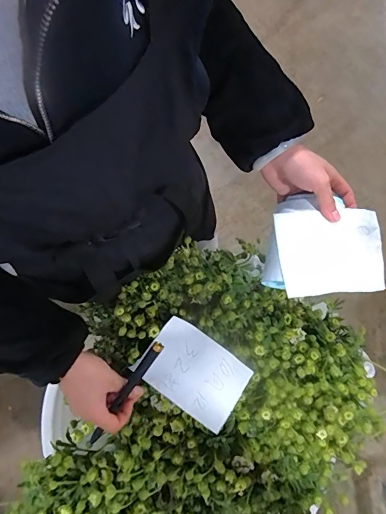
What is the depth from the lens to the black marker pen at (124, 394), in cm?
45.4
